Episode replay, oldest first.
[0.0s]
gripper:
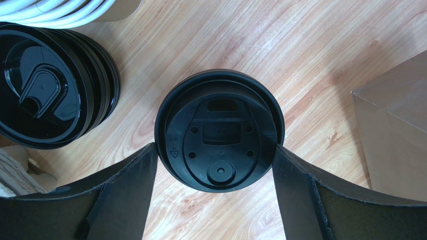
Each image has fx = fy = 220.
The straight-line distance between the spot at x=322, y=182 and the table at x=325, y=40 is 19.1 cm.
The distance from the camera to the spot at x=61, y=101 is 17.0 cm.
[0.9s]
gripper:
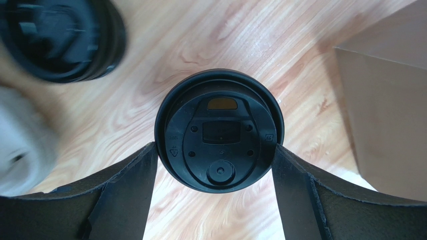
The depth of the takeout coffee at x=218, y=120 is 13.2 cm.
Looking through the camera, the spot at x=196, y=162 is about 14.0 cm away.
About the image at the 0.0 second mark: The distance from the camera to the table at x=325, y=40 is 22.2 cm.
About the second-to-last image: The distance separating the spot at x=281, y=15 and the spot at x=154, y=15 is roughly 12.2 cm.
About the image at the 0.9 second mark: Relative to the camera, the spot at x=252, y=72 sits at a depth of 25.9 cm.
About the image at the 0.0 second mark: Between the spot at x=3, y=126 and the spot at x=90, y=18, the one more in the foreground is the spot at x=90, y=18.
